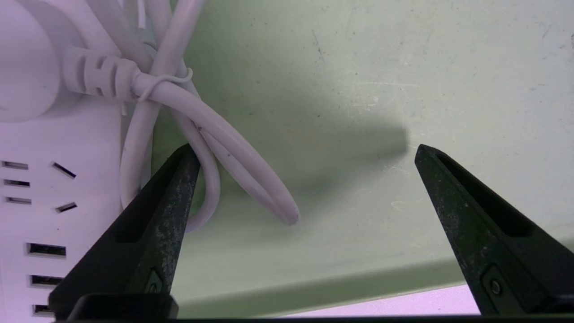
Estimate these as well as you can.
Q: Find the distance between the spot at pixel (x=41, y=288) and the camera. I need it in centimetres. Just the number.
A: 10.7
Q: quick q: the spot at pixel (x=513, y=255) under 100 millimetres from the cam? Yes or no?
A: Yes
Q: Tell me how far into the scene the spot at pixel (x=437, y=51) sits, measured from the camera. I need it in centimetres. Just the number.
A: 12.1
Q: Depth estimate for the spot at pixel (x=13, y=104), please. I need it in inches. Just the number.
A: 2.8
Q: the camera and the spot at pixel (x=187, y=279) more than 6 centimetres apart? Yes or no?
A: Yes
